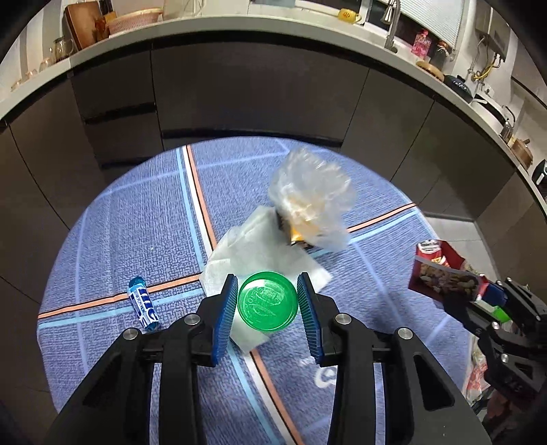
Operator: How far does the camera sit from the point at (x=327, y=135)? Answer in cm.
Robot: 68.9 cm
Operator: At which pixel can you see the round green lid, and how far away, in cm?
Robot: (x=267, y=301), 11.8 cm
Operator: Give a pixel on the white paper napkin, and its distance along the optical axis in cm.
Robot: (x=252, y=253), 18.6 cm
